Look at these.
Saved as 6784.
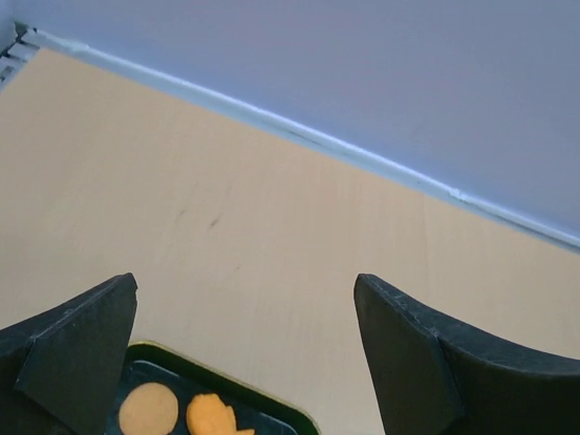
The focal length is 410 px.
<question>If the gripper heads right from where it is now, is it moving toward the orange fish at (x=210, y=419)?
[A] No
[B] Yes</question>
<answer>[A]</answer>
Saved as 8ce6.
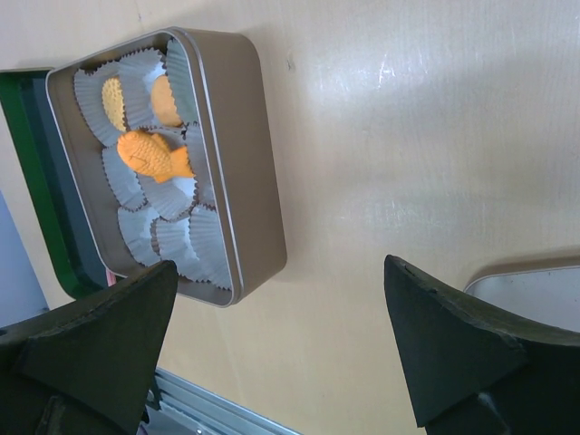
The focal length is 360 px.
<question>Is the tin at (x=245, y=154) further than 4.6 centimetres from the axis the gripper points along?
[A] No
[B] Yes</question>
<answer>[A]</answer>
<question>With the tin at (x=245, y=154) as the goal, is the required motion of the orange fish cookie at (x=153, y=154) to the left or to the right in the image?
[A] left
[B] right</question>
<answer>[B]</answer>
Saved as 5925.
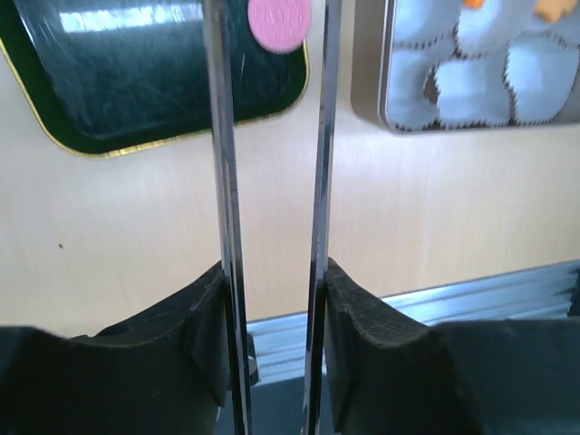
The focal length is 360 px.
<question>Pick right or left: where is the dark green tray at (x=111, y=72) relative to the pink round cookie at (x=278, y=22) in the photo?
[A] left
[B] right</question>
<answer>[A]</answer>
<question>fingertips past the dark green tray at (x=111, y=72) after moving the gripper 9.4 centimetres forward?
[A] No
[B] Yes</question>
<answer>[A]</answer>
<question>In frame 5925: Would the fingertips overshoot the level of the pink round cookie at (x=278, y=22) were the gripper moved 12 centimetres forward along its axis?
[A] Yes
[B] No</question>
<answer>[B]</answer>
